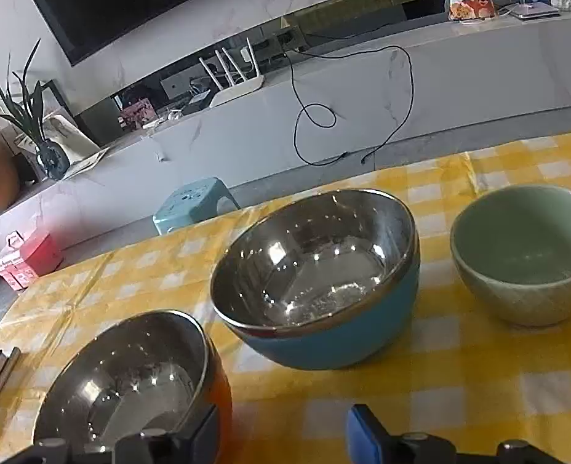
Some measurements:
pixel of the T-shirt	T-shirt not visible
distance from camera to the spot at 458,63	1263 millimetres
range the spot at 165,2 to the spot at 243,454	1573 millimetres
